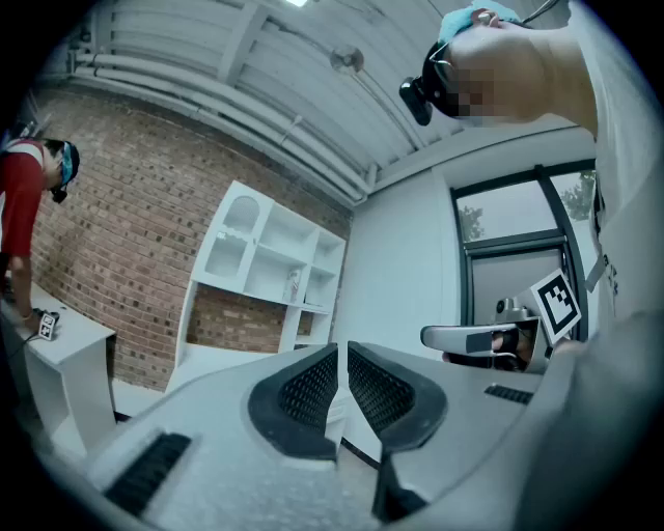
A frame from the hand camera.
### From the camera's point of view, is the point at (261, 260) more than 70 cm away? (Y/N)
Y

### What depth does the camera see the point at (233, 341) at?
around 97 cm

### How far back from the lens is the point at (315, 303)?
around 136 cm

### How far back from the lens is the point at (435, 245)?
around 109 cm

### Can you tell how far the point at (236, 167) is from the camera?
around 107 cm

